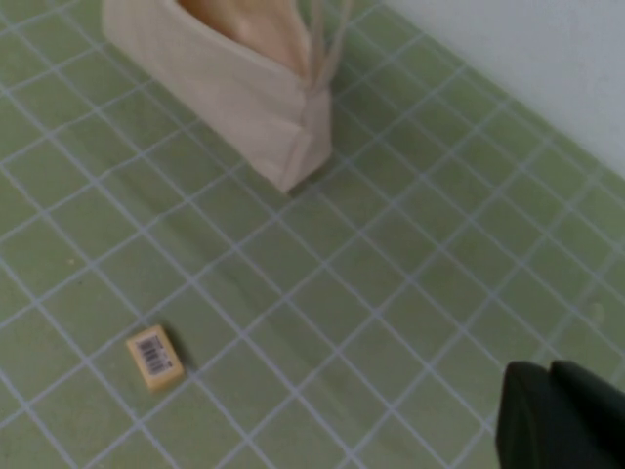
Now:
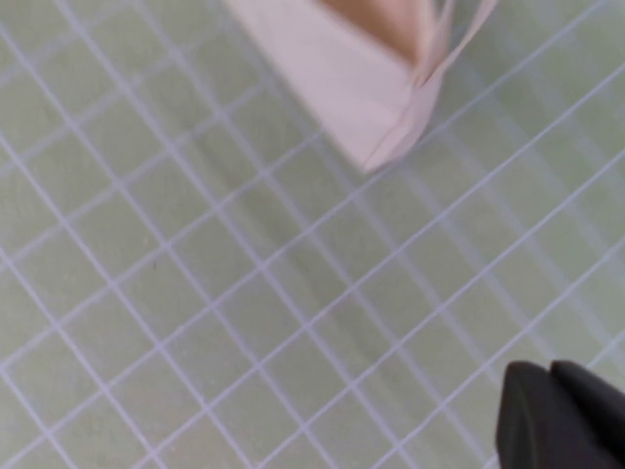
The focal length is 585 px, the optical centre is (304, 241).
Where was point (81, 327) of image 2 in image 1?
[0, 348]
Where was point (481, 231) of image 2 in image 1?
[397, 242]
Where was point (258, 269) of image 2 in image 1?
[188, 283]
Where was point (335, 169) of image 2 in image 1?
[255, 194]
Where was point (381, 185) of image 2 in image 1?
[300, 206]
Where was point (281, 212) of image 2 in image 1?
[207, 232]
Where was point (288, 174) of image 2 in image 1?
[211, 199]
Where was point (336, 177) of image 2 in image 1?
[257, 200]
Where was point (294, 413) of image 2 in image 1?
[233, 424]
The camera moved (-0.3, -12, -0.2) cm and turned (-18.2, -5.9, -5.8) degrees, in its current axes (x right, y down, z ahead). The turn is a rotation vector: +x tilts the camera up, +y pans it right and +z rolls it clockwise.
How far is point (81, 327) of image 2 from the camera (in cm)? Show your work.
In image 1: (0, 348)
Lens distortion: small
Without the rotation = (0, 348) rotated by (18.2, 5.9, 5.8) degrees = (73, 133)
Disparity in y = 133 − 327 = -194 px
Pixels from centre = 133 − 241 = -108 px
Depth = (focal length × move down − pixels from centre × move ahead) / disparity = (585 × (-12) − (-108) × (-0.2)) / (-194) = (-7020 − 21.6) / (-194) = -7041.6 / (-194) = 36.3 cm
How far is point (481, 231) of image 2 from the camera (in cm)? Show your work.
In image 1: (397, 242)
Lens distortion: small
Without the rotation = (397, 242) rotated by (18.2, 5.9, 5.8) degrees = (476, 61)
Disparity in y = 61 − 231 = -170 px
Pixels from centre = 61 − 241 = -180 px
Depth = (focal length × move down − pixels from centre × move ahead) / disparity = (585 × (-12) − (-180) × (-0.2)) / (-170) = (-7020 − 36) / (-170) = -7056 / (-170) = 41.5 cm
